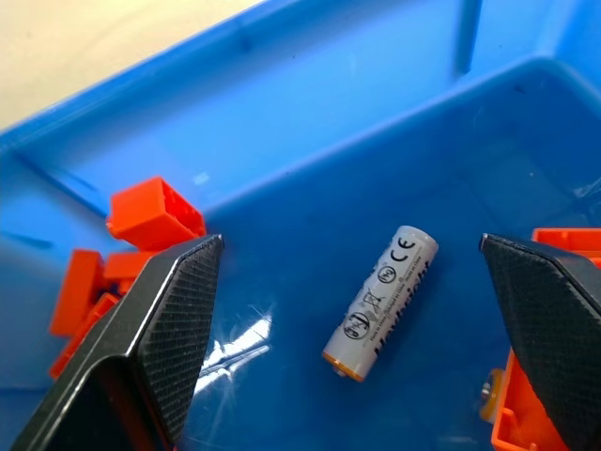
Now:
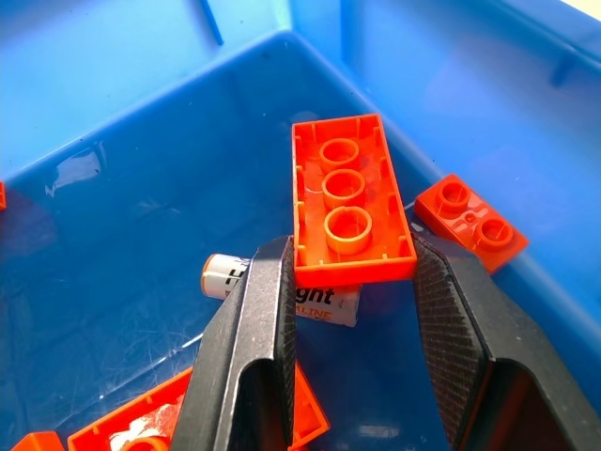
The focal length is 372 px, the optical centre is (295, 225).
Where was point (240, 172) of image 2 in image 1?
hidden
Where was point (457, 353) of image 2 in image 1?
on the gripper
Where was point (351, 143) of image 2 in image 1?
out of view
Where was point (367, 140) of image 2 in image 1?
out of view
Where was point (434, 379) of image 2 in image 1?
on the gripper
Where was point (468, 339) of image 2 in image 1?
on the gripper
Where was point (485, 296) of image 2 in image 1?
on the gripper
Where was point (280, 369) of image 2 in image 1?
on the gripper
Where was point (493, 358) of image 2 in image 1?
on the gripper
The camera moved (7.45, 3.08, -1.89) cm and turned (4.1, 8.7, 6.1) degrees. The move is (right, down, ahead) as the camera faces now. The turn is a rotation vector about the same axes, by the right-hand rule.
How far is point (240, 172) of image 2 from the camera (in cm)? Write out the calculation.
Same point in image 1: hidden, so can't triangulate
Estimated depth ≈ 15.6 cm
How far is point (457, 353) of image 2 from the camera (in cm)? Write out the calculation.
Same point in image 1: it moves with the camera, so can't triangulate
Estimated depth ≈ 6.5 cm
